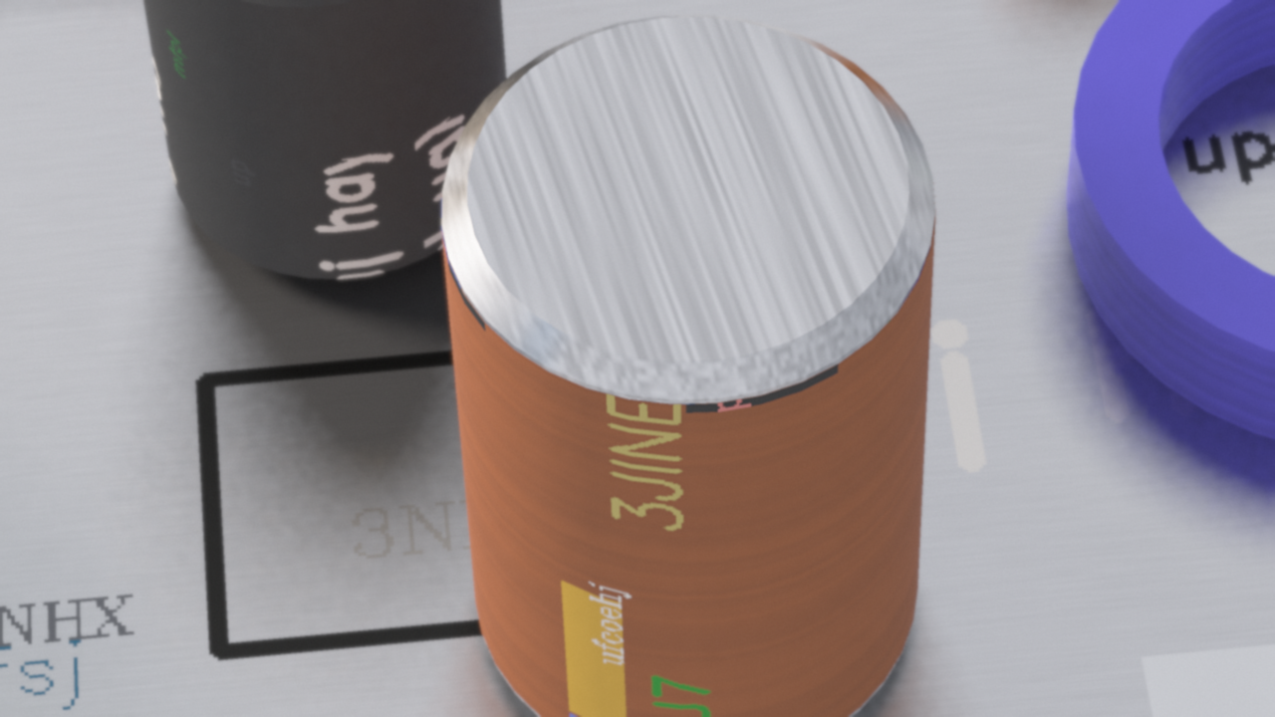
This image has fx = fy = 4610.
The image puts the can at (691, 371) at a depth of 26.3 inches.
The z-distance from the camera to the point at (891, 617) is 29.4 inches.
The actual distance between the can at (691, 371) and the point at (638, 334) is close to 0.4 inches.
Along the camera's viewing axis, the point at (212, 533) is 30.9 inches out.
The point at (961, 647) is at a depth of 30.2 inches.
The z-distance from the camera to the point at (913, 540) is 29.2 inches.
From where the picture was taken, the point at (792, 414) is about 26.6 inches away.
